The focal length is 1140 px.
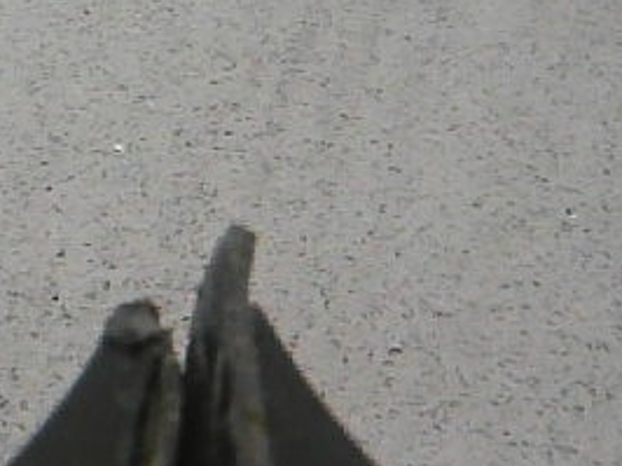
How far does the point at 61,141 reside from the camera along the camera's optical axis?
41.2cm

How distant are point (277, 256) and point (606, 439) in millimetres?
113

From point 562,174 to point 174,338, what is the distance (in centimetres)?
17.4

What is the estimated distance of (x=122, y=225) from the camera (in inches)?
15.05

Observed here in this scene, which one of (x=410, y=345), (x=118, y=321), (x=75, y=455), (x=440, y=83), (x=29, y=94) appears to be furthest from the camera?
(x=440, y=83)

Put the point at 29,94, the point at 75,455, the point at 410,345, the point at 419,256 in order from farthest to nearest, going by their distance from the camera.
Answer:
the point at 29,94 → the point at 419,256 → the point at 410,345 → the point at 75,455

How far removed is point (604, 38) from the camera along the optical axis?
0.529 metres

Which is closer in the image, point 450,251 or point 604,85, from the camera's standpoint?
point 450,251

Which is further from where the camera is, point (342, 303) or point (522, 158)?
point (522, 158)

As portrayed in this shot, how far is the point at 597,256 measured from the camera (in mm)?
410

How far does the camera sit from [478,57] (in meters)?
0.500

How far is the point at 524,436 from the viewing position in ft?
1.122

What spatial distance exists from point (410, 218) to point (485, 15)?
0.161 metres

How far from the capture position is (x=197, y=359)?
0.119m

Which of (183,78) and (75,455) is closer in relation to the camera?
(75,455)

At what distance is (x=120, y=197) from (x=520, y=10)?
238 millimetres

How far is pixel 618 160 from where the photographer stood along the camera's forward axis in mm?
457

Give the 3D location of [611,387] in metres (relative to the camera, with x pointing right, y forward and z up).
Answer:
(0.089, 0.363, -0.046)

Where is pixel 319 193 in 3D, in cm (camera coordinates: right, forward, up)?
(0.3, 41.1, 1.4)

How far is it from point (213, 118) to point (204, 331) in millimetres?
323

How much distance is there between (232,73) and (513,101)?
0.380 feet

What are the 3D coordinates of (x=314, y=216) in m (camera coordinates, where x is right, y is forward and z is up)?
(0.001, 0.401, 0.006)

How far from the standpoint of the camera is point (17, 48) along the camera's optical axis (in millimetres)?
454
